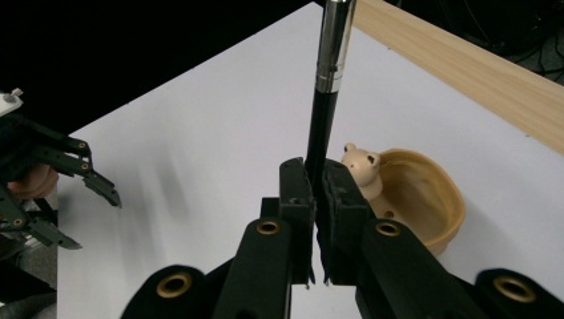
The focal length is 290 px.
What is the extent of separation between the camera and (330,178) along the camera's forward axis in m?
0.091

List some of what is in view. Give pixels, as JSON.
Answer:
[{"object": "upright pen", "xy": [326, 93]}]

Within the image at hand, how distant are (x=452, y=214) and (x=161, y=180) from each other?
32.2 cm

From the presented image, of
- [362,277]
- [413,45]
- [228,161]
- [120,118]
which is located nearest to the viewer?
[362,277]

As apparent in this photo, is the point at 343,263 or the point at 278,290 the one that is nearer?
the point at 278,290

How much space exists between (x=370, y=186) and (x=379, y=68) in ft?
0.773

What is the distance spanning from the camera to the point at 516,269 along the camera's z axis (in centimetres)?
22.2

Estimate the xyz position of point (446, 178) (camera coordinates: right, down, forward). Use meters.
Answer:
(0.115, 0.013, 0.200)

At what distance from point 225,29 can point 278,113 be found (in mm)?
273

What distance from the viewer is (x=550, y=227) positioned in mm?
232

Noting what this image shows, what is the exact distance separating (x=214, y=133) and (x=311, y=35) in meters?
0.224

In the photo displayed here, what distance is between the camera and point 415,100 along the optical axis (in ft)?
1.107

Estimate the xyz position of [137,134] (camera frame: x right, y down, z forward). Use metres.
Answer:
(-0.216, -0.038, 0.434)

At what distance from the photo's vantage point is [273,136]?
36.0 centimetres

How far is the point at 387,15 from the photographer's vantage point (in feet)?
1.580

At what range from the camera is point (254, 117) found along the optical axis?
388 millimetres

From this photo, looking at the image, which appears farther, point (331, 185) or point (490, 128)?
point (490, 128)

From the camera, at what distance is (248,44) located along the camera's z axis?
491 millimetres
